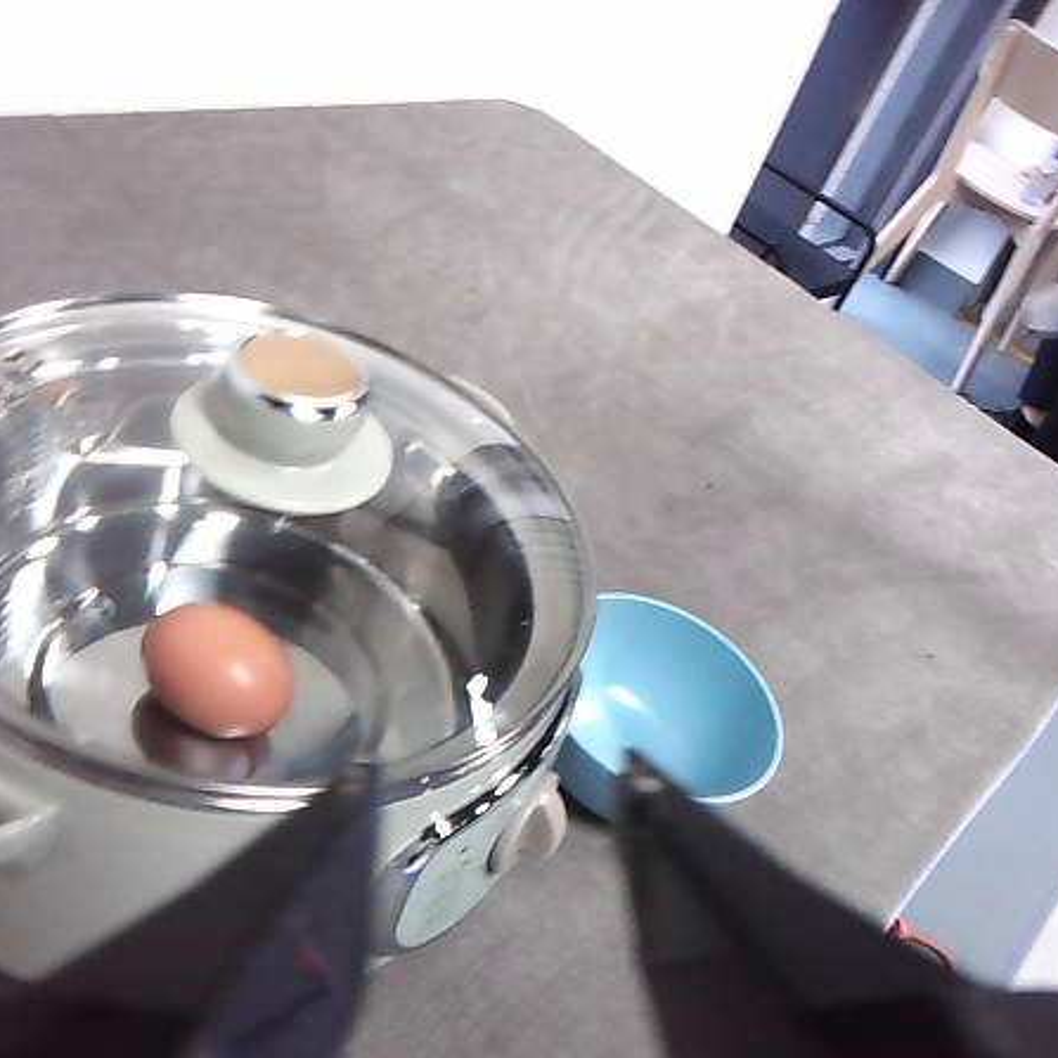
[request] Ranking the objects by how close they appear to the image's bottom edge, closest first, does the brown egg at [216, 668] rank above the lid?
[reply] Yes
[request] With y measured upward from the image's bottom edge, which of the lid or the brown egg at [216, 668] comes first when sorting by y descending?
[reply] The lid
